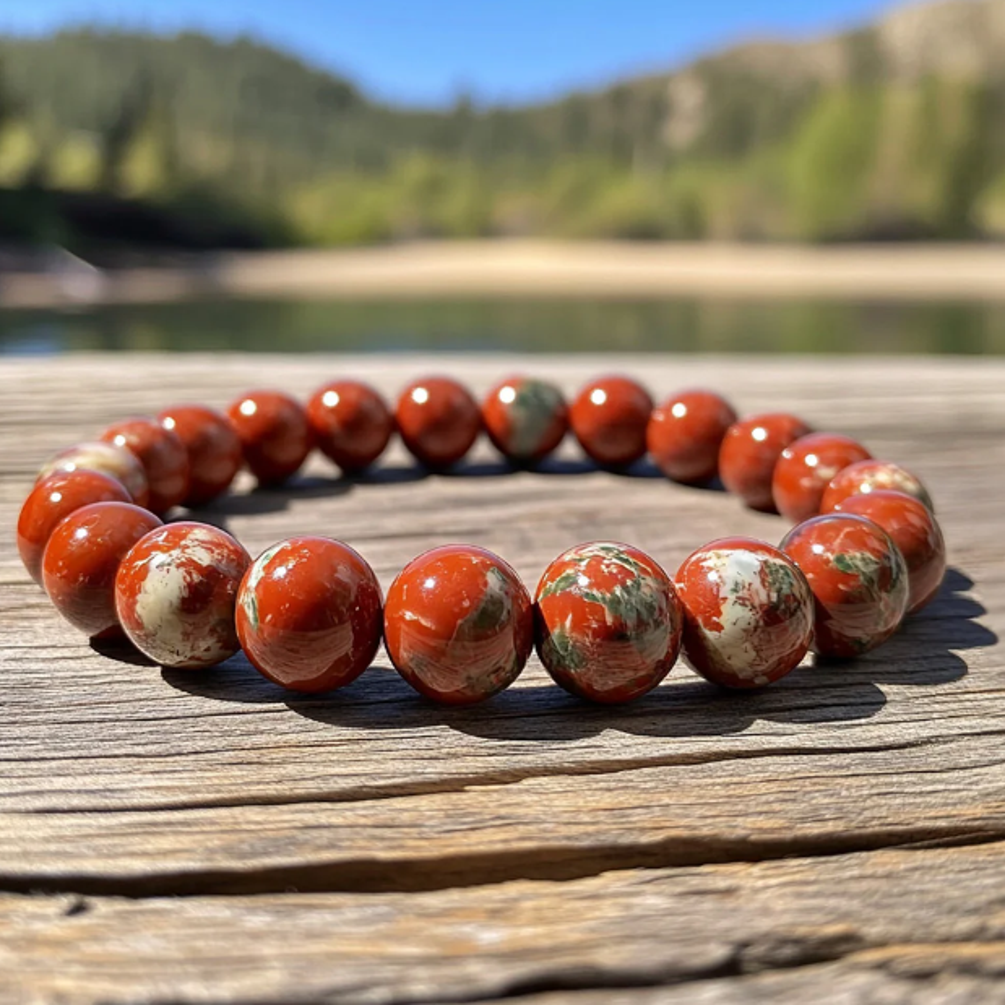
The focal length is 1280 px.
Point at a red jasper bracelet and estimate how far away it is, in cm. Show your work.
Pixel: (466, 585)
Endpoints: (18, 539), (940, 552)
Span in pixels = √((940 − 18)² + (552 − 539)²) = 922 px
Actual span ≈ 6.2 cm
Depth = focal length × actual span ÷ span in pixels = 1280 × 6.2 ÷ 922 = 8.6 cm
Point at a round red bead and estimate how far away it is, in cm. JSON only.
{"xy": [458, 624], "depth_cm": 7.9}
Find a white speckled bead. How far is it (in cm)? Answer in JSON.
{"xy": [744, 612], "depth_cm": 8.1}
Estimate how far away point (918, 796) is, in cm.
7.2
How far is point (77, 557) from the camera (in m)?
0.088
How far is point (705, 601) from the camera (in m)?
0.083
